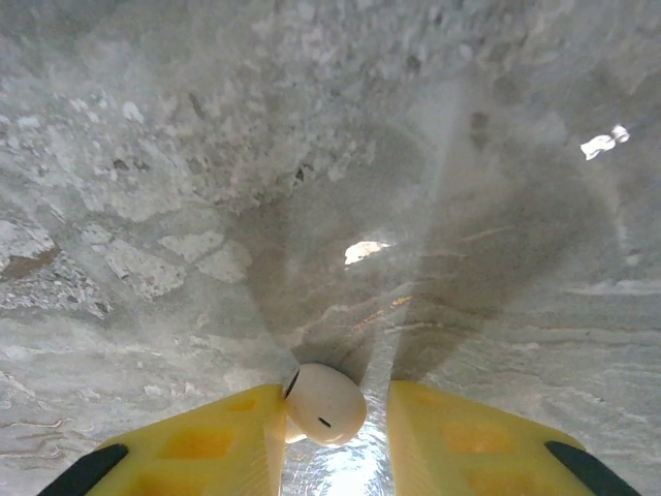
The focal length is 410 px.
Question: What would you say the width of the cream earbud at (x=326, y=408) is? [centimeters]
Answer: 1.7 centimeters

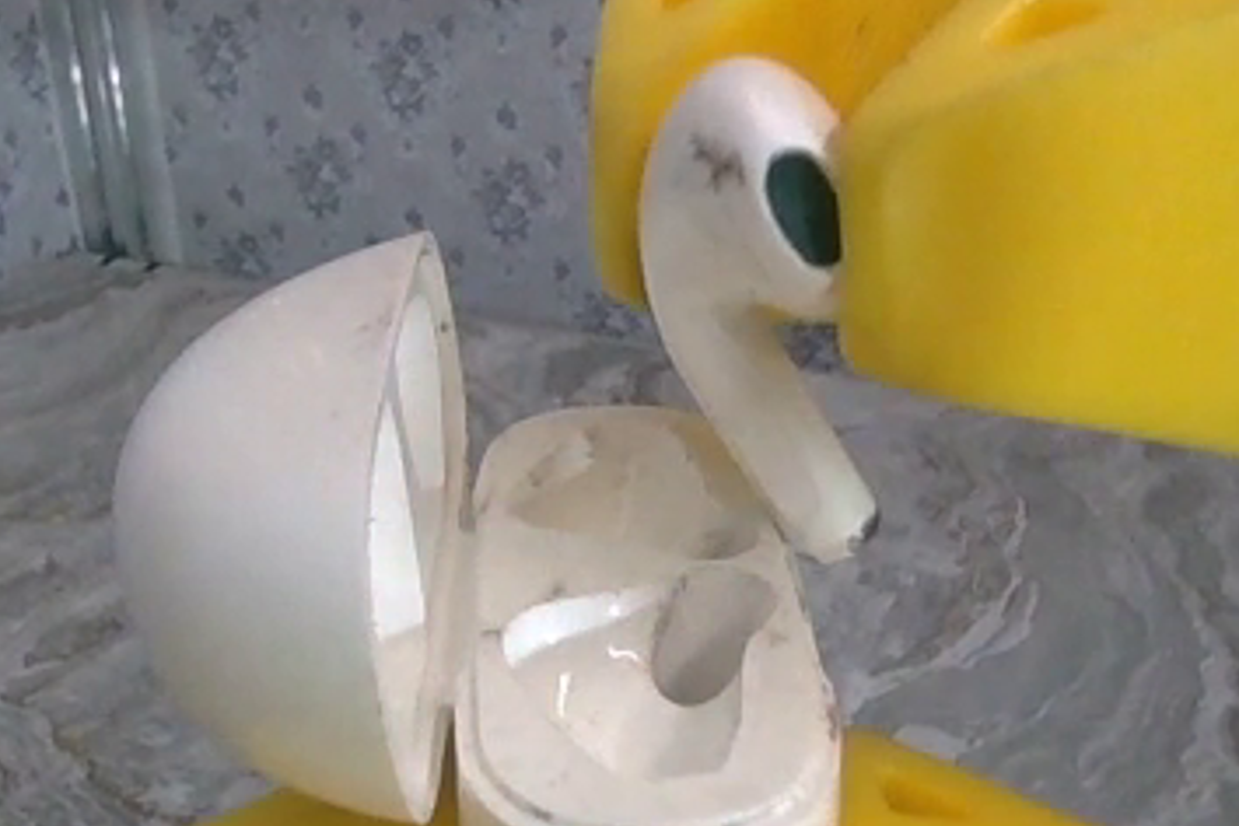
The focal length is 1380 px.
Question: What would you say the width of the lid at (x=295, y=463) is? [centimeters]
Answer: 1.7 centimeters

